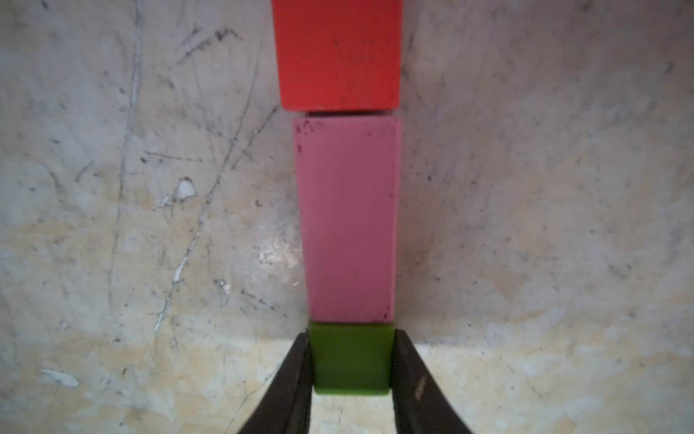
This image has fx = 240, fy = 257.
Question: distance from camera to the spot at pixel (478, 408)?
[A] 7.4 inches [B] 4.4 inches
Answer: B

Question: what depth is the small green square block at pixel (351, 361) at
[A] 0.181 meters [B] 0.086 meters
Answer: B

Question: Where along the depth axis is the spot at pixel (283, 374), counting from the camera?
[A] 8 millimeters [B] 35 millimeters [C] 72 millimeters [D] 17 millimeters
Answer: C

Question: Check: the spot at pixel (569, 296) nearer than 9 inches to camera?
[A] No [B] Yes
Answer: B

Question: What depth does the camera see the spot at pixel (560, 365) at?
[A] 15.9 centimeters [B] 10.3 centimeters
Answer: B

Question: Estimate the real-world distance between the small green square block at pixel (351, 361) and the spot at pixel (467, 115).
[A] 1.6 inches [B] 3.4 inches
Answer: B

